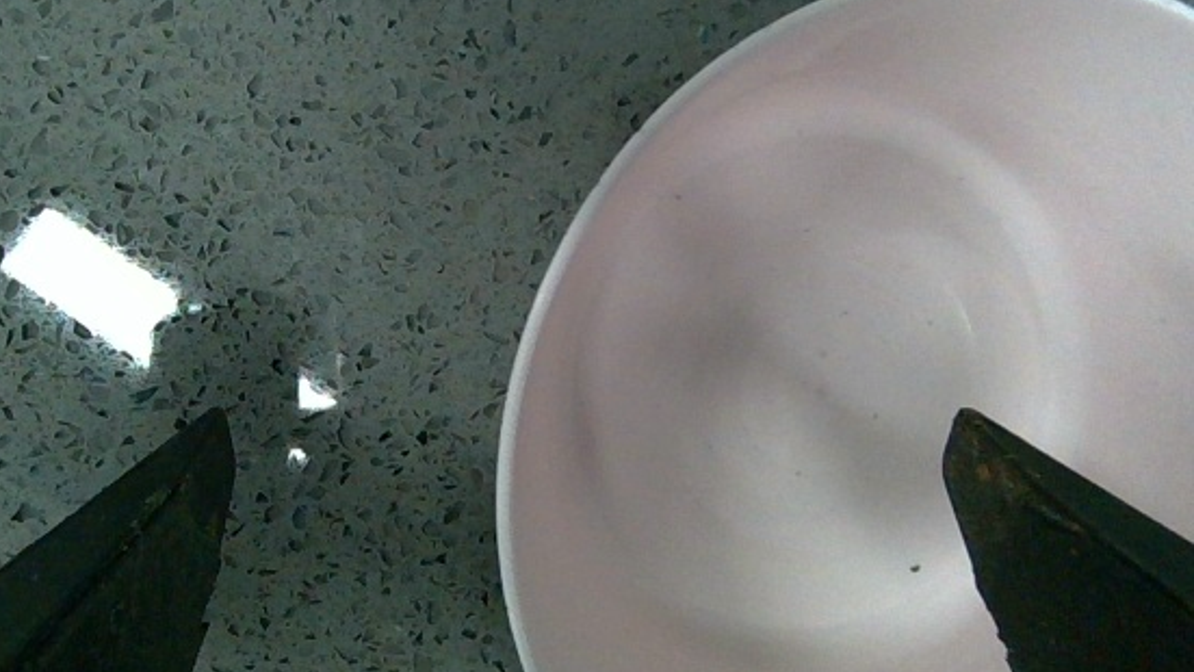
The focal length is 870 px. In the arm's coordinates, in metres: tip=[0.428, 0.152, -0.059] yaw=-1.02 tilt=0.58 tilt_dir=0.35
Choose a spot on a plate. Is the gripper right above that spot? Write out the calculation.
Plate: at (913, 207)
Where the gripper would land: (524, 392)
Error right in the picture ~ 0.063 m
Error up in the picture ~ 0.030 m
Picture right, in the arm's axes = (cos(yaw), sin(yaw)) = (cos(-1.02), sin(-1.02)) = (0.523, -0.852)
Picture up, in the arm's axes = (-sin(yaw), cos(yaw)) = (0.852, 0.523)
Move = error right * picture right + error up * picture up = 0.063 * (0.523, -0.852) + 0.030 * (0.852, 0.523) = (0.059, -0.038) m
New position = tip + move = (0.428, 0.152) + (0.059, -0.038) = (0.487, 0.114) m
Distance to move = sqrt(0.059**2 + (-0.038)**2) = 0.070 m
Lined up (within 0.02 m)? 0.070 >= 0.02, so no
